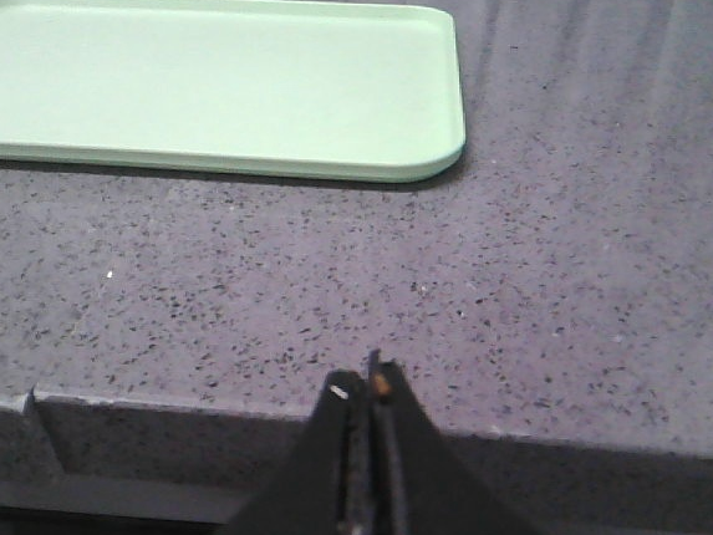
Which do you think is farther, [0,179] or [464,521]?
[0,179]

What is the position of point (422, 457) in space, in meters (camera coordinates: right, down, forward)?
(0.009, 0.025, 0.082)

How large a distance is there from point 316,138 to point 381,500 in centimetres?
24.5

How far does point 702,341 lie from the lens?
20.0 cm

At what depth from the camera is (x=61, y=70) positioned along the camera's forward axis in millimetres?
377

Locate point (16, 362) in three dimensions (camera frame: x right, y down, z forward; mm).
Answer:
(-104, 29, 190)

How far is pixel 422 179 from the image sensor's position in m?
0.277

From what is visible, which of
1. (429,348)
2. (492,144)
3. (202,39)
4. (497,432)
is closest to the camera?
(497,432)

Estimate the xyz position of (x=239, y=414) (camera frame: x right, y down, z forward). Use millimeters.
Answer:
(-33, 42, 176)

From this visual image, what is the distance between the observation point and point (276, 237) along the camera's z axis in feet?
0.802

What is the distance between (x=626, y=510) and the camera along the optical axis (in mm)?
179

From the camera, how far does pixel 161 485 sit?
0.195m

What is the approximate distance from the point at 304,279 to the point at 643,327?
0.383ft

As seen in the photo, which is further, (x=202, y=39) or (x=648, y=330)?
(x=202, y=39)

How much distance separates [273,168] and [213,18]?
256 millimetres

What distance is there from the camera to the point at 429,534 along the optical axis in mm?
66

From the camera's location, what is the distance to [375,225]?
0.826 feet

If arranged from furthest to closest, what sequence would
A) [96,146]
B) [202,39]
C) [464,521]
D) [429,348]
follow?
[202,39], [96,146], [429,348], [464,521]

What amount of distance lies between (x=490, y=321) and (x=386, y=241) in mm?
57

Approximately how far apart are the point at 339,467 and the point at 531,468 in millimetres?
111

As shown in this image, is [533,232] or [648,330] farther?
[533,232]

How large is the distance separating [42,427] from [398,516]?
0.153m

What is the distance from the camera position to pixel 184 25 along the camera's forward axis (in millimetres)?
451
